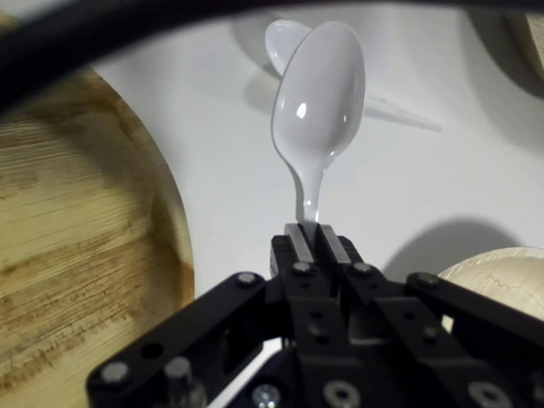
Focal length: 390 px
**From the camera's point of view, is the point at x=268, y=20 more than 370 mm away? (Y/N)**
N

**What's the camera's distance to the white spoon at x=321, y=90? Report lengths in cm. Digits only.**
16.6

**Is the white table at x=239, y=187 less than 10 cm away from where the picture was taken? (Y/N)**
N

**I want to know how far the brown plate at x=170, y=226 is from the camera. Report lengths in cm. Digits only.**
18.7

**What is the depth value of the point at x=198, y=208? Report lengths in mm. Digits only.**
221

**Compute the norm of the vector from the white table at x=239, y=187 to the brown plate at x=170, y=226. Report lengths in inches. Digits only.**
2.3

